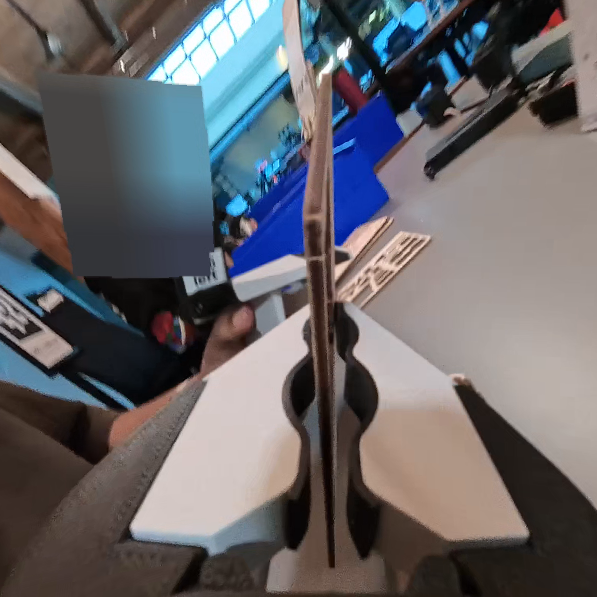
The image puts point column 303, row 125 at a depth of 1442 mm.
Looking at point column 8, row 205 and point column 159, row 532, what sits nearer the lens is point column 159, row 532.
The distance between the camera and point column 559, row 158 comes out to 353 mm.
